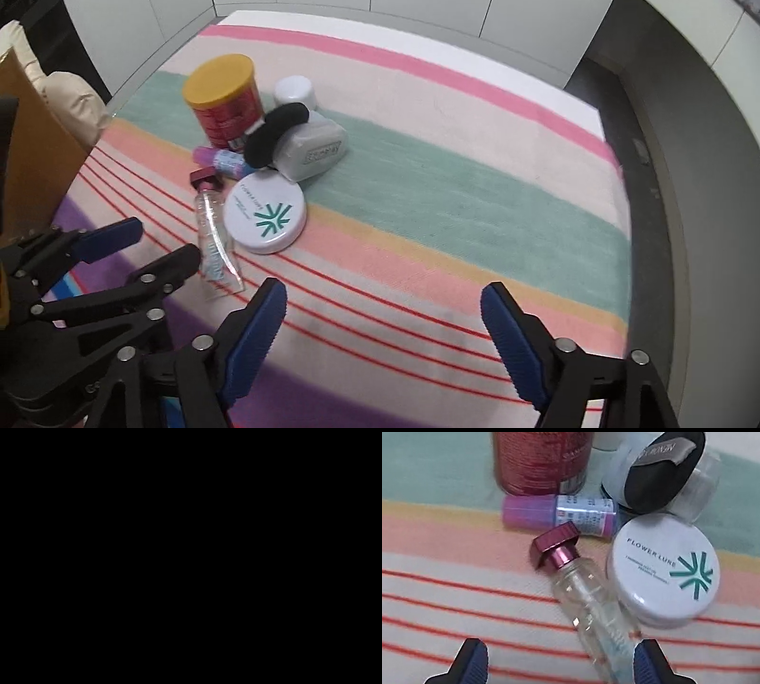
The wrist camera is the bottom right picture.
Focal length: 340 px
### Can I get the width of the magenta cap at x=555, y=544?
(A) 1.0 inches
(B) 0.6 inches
(B)

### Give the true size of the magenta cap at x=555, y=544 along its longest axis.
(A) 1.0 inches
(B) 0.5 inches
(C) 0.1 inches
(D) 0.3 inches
(A)

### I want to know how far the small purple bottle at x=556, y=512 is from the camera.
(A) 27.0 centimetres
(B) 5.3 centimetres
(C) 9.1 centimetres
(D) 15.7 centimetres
(D)

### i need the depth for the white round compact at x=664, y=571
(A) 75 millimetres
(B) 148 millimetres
(B)

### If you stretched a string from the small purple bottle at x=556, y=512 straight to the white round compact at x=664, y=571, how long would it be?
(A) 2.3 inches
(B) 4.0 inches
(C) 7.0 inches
(A)

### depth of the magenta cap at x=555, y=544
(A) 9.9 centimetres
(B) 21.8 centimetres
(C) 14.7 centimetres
(C)

